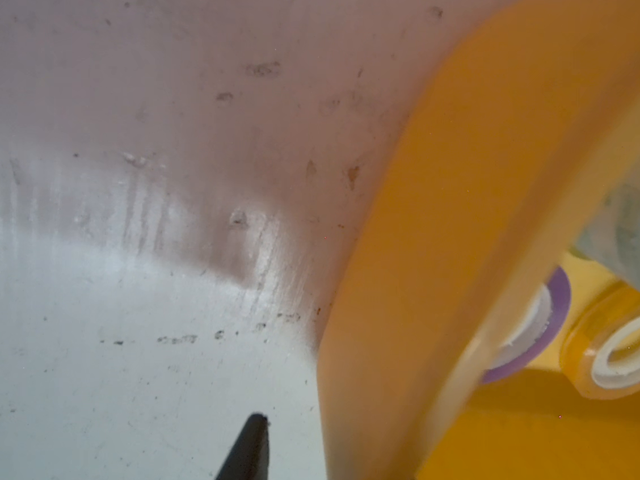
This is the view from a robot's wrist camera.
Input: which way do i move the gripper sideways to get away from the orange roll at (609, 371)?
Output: left
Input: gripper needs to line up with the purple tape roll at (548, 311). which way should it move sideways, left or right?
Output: right
